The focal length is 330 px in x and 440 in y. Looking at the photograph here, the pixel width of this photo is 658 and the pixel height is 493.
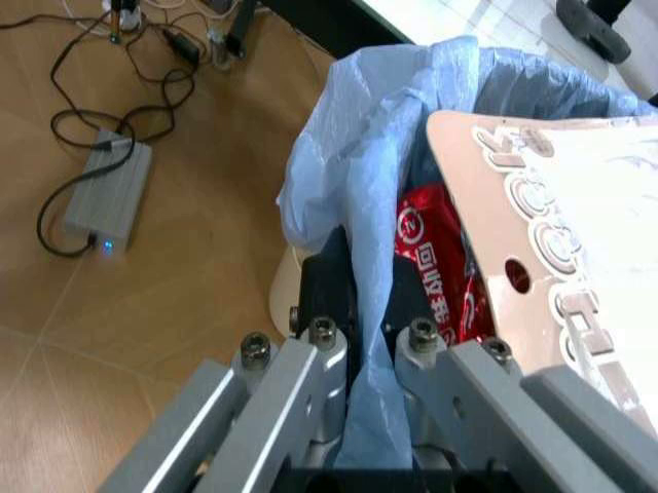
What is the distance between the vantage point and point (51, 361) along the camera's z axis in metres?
0.683

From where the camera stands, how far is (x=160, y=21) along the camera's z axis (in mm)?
1228

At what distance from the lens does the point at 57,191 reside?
2.675 ft

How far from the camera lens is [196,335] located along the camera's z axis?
84.0cm

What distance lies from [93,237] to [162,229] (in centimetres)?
16.3

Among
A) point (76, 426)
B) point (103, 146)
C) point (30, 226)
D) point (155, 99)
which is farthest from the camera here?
point (155, 99)

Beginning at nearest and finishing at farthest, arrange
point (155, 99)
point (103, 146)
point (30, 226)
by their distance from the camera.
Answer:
point (30, 226) → point (103, 146) → point (155, 99)

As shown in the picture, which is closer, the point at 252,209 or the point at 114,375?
the point at 114,375

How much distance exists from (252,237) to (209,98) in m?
0.454

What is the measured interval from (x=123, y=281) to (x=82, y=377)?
0.184 meters

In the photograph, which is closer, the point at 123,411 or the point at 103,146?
the point at 123,411

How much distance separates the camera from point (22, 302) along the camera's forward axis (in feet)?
2.288

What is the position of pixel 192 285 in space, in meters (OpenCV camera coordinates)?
(-0.361, 0.075, 0.889)

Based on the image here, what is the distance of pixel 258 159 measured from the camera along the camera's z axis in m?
1.188

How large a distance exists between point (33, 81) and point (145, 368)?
68.9cm

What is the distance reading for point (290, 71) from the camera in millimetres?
1498

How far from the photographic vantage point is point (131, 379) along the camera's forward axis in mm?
735

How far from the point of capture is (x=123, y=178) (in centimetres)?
87.1

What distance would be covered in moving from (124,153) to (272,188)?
45.1 centimetres

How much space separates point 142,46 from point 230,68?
0.312 meters

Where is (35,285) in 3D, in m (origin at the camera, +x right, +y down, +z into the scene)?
(-0.643, 0.062, 0.722)

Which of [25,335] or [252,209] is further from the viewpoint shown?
[252,209]

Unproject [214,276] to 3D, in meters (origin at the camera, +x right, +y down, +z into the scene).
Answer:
(-0.316, 0.061, 0.926)
